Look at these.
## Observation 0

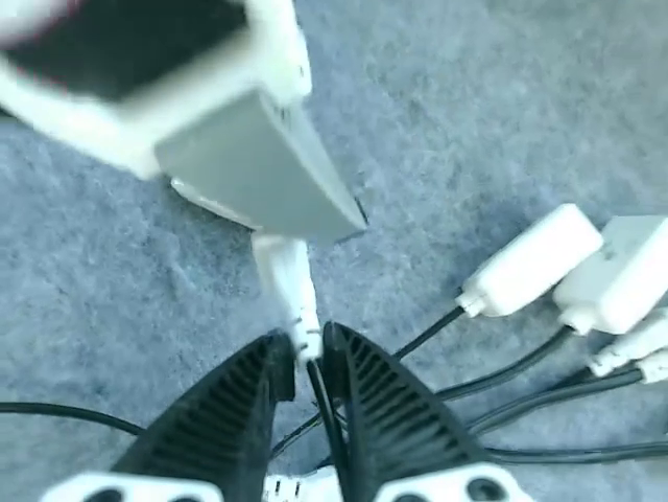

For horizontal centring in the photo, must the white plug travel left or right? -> Left
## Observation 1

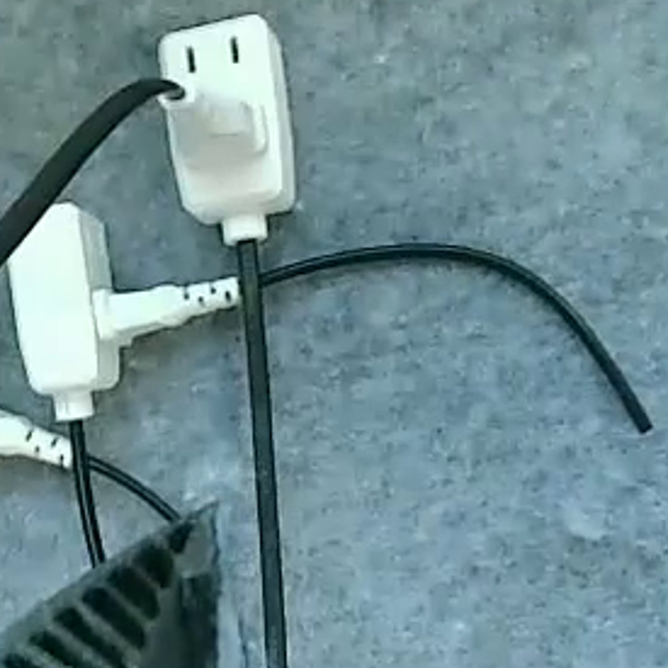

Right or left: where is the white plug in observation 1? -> Left
